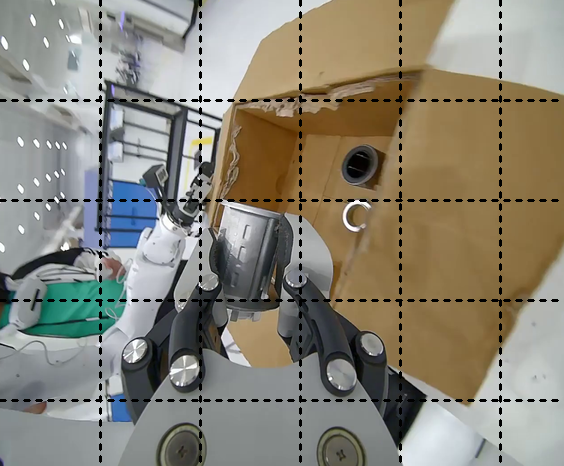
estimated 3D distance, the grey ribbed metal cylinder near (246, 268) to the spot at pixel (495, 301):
17 centimetres
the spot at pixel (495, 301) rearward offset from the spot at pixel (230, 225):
3 centimetres
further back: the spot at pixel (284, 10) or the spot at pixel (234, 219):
the spot at pixel (284, 10)
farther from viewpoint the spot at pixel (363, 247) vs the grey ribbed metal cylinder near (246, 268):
the spot at pixel (363, 247)
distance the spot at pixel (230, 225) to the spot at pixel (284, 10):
230 centimetres
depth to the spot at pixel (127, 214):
261 centimetres
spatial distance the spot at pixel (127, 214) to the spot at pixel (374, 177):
315 centimetres
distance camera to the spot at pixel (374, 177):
28 centimetres
